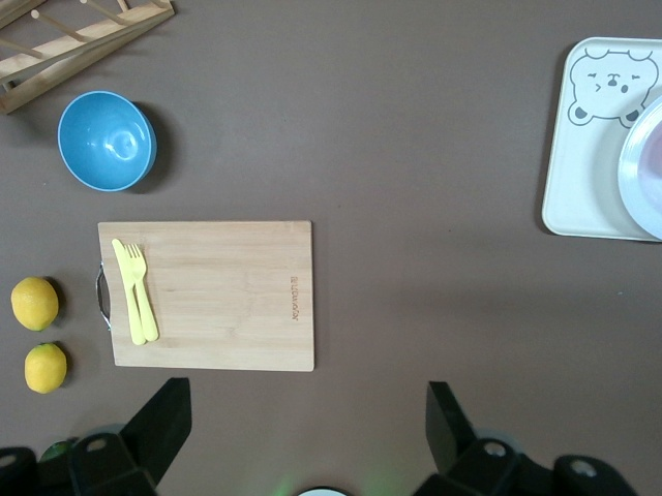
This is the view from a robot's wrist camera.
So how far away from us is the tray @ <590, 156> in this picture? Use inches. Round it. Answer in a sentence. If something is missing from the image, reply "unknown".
In camera coordinates, the tray @ <590, 156> has a depth of 22 inches.

